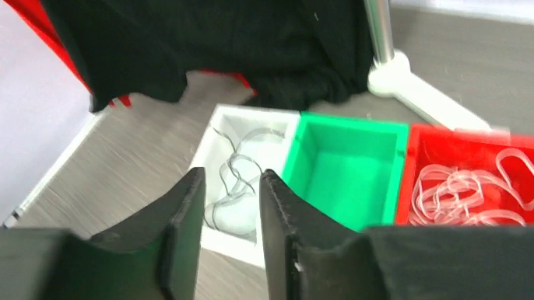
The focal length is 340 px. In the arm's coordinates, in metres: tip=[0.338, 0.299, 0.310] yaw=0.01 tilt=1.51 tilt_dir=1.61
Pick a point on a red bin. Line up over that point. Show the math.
Red bin: pixel (479, 142)
Spot straight below the gripper: (330, 295)
Gap right in the picture ≈ 0.171 m
Gap up in the picture ≈ 0.108 m
Picture right, in the arm's axes = (cos(yaw), sin(yaw)) = (cos(0.01), sin(0.01)) = (1.000, 0.010)
Picture up, in the arm's axes = (-sin(yaw), cos(yaw)) = (-0.010, 1.000)
Move = gap right × picture right + gap up × picture up = 0.171 × (1.000, 0.010) + 0.108 × (-0.010, 1.000) = (0.170, 0.110) m
New position = tip + move = (0.338, 0.299) + (0.170, 0.110) = (0.508, 0.409) m
Length of the move = √(0.170² + 0.110²) = 0.202 m
Lined up before the move (within 0.02 m)? 0.202 ≥ 0.02, so no
